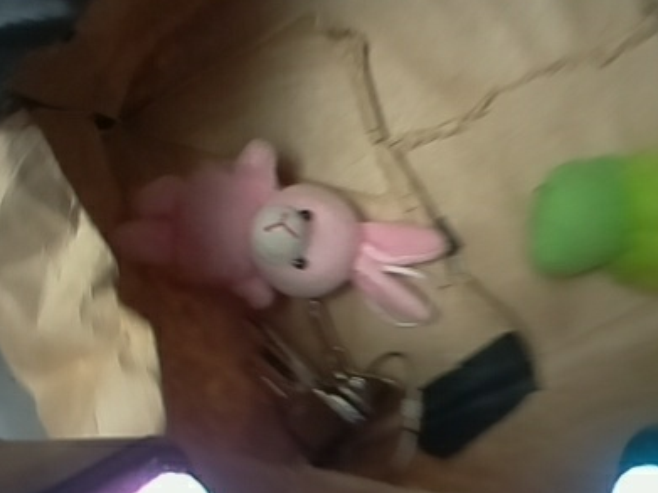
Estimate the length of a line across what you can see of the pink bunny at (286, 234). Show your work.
Actual size ≈ 9.0 cm
Opposite edges: (151, 184), (400, 277)
Apparent size = √((400 - 151)² + (277 - 184)²) = 266 px
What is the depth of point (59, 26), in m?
0.111
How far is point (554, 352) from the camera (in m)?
0.206
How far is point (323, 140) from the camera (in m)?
0.201
